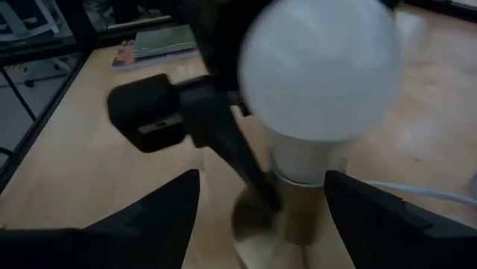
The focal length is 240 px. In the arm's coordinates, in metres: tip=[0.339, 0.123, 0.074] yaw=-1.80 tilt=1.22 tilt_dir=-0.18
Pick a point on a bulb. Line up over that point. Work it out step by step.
Bulb: pixel (322, 64)
Where the gripper would land: (273, 255)
Offset right in the image ≈ 0.023 m
Offset up in the image ≈ 0.007 m
Image right, in the arm's axes = (cos(yaw), sin(yaw)) = (cos(-1.80), sin(-1.80)) = (-0.227, -0.974)
Image up, in the arm's axes = (-sin(yaw), cos(yaw)) = (0.974, -0.227)
Move = offset right × image right + offset up × image up = 0.023 × (-0.227, -0.974) + 0.007 × (0.974, -0.227) = (0.002, -0.024) m
Goal = tip + move = (0.339, 0.123) + (0.002, -0.024) = (0.341, 0.099) m
Length of the move = √(0.002² + (-0.024)²) = 0.024 m
Lined up before moving (within 0.02 m)? 0.024 ≥ 0.02, so no
